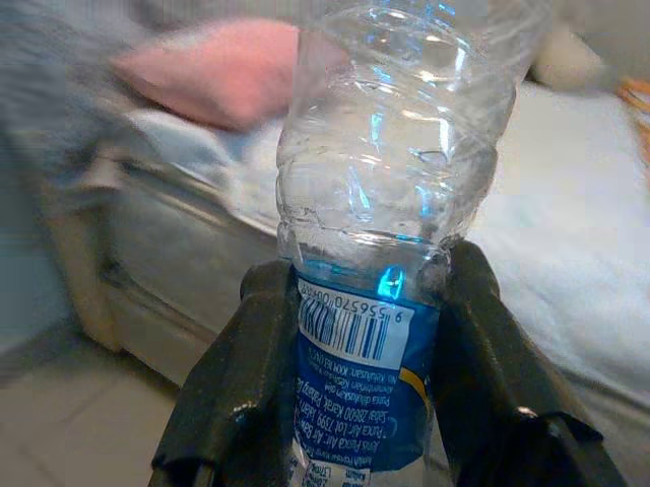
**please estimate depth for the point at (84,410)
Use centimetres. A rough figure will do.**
about 88 centimetres

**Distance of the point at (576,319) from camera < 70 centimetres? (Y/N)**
Y

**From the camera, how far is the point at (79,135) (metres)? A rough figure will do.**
about 0.64 metres

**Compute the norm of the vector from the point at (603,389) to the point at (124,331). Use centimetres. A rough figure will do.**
about 88 centimetres

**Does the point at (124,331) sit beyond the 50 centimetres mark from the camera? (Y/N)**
Y

